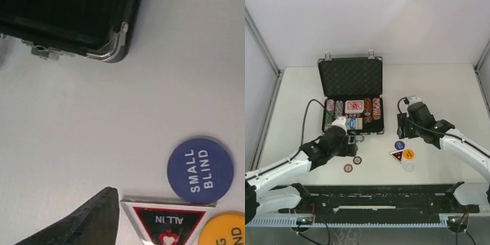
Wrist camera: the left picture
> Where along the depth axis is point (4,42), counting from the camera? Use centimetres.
Point (4,42) sits about 30.2 cm away.
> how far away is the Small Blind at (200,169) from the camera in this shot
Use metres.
Somewhere near 0.252 m.
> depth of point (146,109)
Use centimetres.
Its depth is about 26.7 cm.
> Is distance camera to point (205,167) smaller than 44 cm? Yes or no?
yes
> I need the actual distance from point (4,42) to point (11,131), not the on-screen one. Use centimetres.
Around 6.8 cm.
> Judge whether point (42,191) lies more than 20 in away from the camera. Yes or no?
no
